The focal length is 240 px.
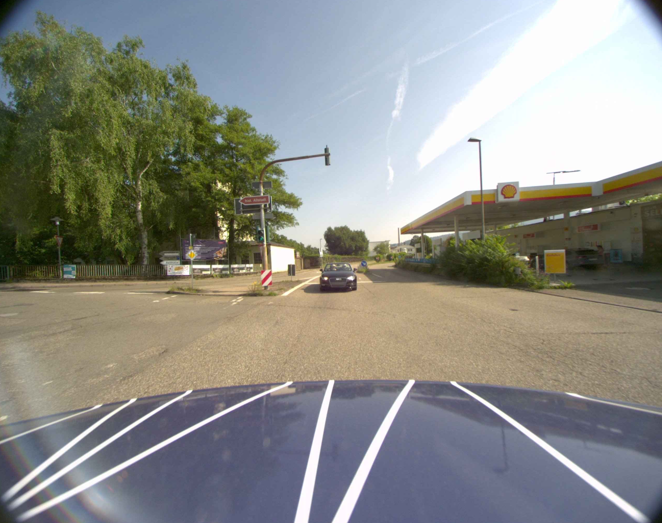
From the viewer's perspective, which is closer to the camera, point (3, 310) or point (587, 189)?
point (3, 310)

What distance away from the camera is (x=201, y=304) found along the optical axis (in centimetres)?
925

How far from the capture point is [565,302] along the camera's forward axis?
8.10 meters

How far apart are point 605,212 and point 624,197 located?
4642 millimetres

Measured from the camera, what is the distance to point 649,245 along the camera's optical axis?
16.3 metres

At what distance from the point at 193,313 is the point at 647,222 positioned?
981 inches

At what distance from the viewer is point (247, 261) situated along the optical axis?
27.8m

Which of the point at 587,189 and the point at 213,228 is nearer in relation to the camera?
the point at 587,189

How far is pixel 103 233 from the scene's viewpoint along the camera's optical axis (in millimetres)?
15174

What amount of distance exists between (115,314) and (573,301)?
15312mm

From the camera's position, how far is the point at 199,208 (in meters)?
18.1

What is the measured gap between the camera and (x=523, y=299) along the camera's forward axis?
8.83 metres

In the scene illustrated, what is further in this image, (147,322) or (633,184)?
(633,184)

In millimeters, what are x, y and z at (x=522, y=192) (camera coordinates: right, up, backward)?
(11593, 4170, -14319)

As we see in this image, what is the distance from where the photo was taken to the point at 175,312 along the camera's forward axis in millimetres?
7908

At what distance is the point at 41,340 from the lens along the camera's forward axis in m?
5.24

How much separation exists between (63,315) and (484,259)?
57.2ft

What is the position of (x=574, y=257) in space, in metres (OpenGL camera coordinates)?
(16.43, 0.25, -15.93)

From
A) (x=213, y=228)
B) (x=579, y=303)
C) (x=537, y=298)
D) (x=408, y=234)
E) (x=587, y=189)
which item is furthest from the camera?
(x=408, y=234)

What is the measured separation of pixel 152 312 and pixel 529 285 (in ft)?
47.7

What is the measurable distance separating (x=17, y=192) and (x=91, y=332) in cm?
1688

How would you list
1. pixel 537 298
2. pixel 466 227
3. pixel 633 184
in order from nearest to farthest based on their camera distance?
pixel 537 298
pixel 633 184
pixel 466 227

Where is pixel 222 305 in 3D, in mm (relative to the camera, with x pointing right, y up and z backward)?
(-4139, -1683, -9074)
